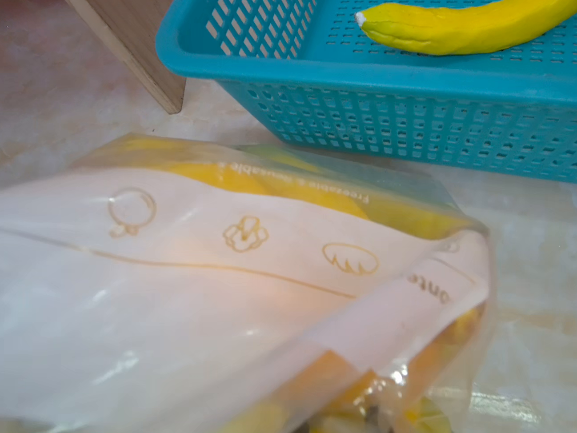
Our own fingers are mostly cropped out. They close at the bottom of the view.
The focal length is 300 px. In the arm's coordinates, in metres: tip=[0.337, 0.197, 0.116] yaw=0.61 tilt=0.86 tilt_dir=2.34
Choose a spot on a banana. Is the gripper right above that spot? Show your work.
Banana: pixel (486, 29)
Spot straight below the gripper: (363, 402)
Error right in the picture: about 0.106 m
Error up in the picture: about 0.251 m
Picture right, in the arm's axes = (cos(yaw), sin(yaw)) = (cos(0.61), sin(0.61)) = (0.820, 0.573)
Picture up, in the arm's axes = (-sin(yaw), cos(yaw)) = (-0.573, 0.820)
Move = error right * picture right + error up * picture up = 0.106 * (0.820, 0.573) + 0.251 * (-0.573, 0.820) = (-0.057, 0.267) m
Target = tip + move = (0.337, 0.197) + (-0.057, 0.267) = (0.280, 0.464) m
Distance to move = sqrt((-0.057)^2 + 0.267^2) = 0.273 m
Lined up (within 0.02 m)? 0.273 >= 0.02, so no
